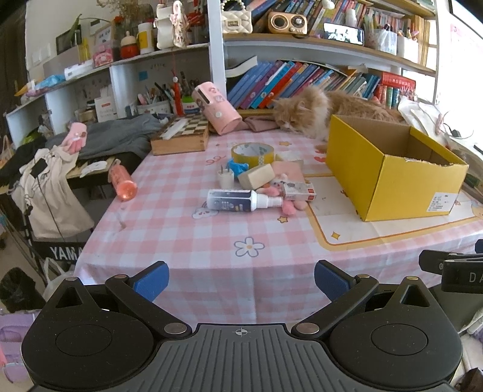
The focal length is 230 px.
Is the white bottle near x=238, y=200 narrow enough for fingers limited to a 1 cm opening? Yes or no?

no

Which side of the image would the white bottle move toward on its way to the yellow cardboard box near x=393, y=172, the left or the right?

right

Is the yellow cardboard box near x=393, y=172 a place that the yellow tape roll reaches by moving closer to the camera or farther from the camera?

closer

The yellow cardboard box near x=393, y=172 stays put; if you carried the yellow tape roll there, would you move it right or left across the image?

right

